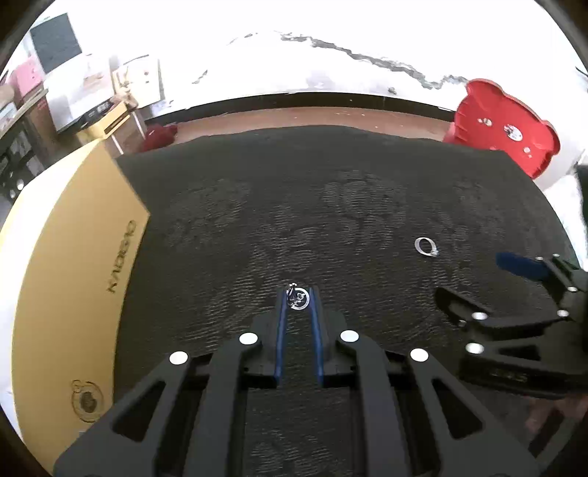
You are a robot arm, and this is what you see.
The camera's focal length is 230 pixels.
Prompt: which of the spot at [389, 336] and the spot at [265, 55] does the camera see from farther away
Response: The spot at [265, 55].

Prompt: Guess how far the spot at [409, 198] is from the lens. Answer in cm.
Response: The depth is 21.4cm.

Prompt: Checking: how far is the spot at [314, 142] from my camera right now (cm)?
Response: Roughly 27.5cm.

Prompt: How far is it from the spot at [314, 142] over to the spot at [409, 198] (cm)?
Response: Looks like 14.1cm.

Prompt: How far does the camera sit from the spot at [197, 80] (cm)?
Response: The spot at [197, 80] sits about 108.1cm away.

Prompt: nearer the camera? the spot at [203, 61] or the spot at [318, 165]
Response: The spot at [318, 165] sits closer.

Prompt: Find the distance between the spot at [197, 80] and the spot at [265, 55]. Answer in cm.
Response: It's about 46.4cm.

